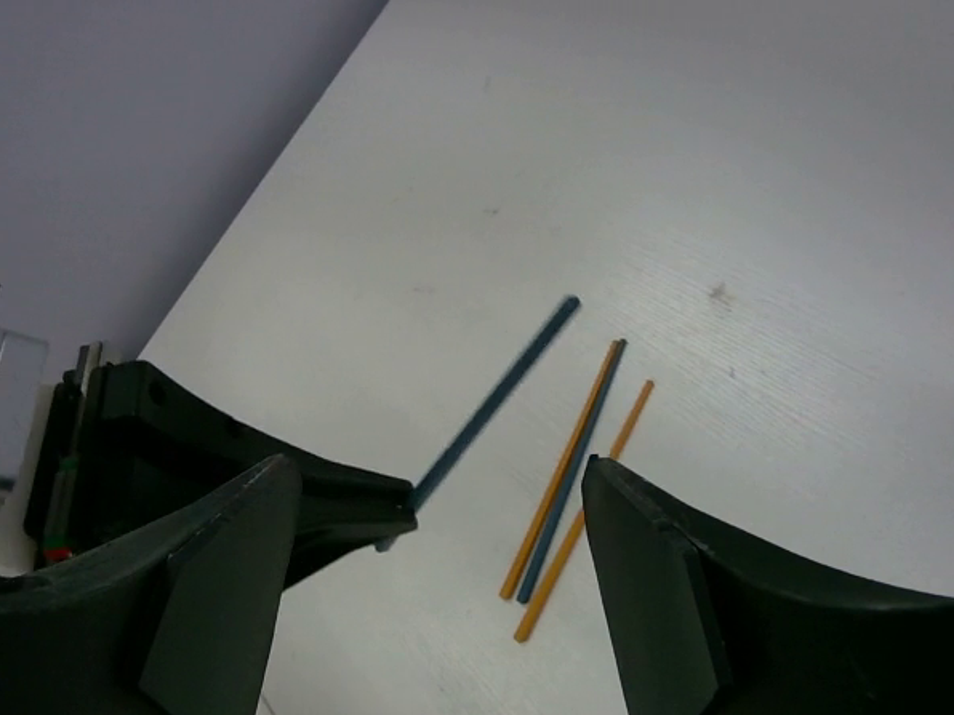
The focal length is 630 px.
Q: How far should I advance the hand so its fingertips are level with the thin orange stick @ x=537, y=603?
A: Approx. 0.075 m
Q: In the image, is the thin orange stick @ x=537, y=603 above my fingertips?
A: No
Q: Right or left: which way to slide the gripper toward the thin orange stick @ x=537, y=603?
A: Right
